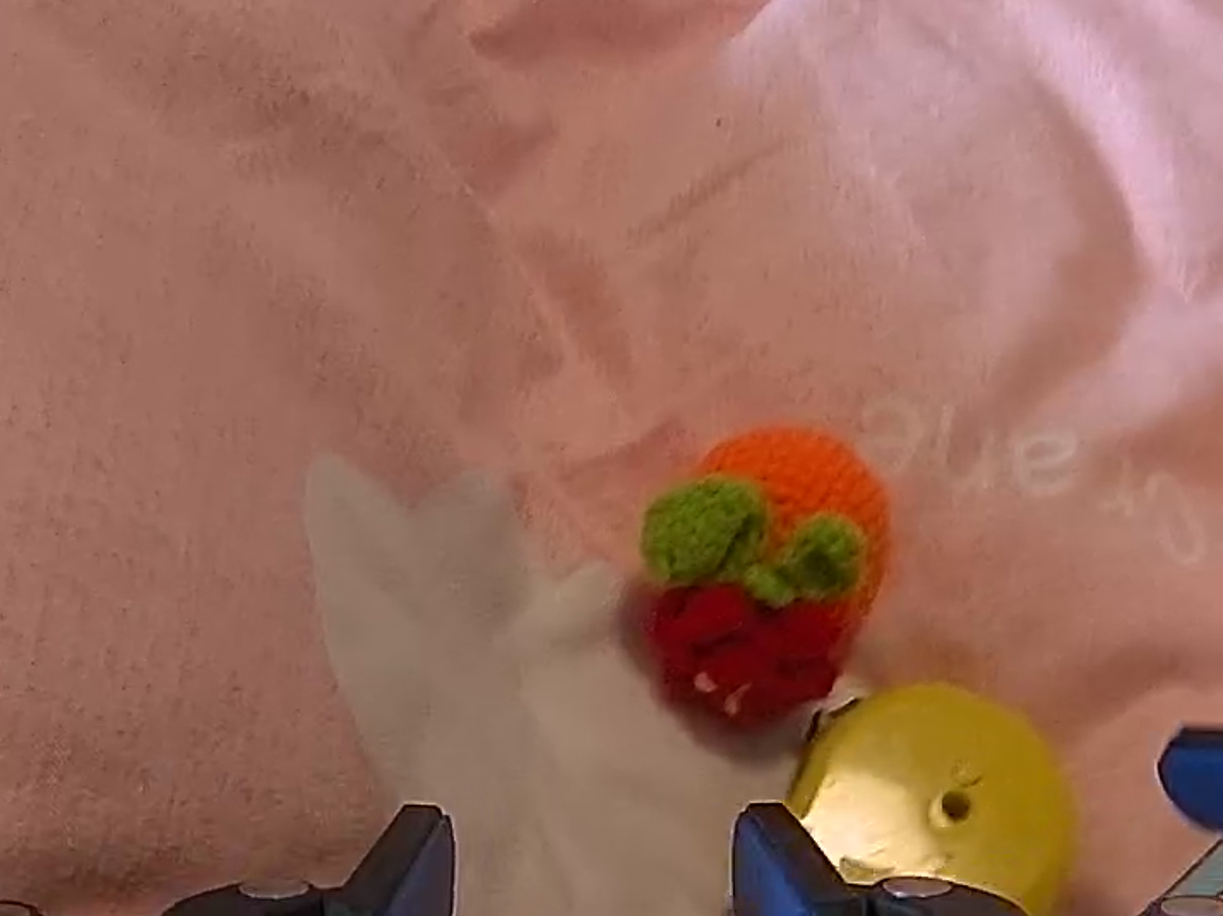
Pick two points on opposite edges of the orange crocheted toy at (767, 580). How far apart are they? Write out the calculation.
Real size ~ 5.2 cm
Edge pixels: (759, 429), (775, 718)
Size in pixels = sqrt((775 - 759)**2 + (718 - 429)**2) = 289 px
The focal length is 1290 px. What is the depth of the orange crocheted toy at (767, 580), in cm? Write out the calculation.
Depth = focal length * real size / size in pixels = 1290 * 5.2 / 289 = 23.2 cm
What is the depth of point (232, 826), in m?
0.135
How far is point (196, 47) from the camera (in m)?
0.198
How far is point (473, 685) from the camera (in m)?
0.202
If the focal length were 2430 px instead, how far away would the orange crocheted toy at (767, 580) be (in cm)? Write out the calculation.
Depth = focal length * real size / size in pixels = 2430 * 5.2 / 289 = 43.7 cm
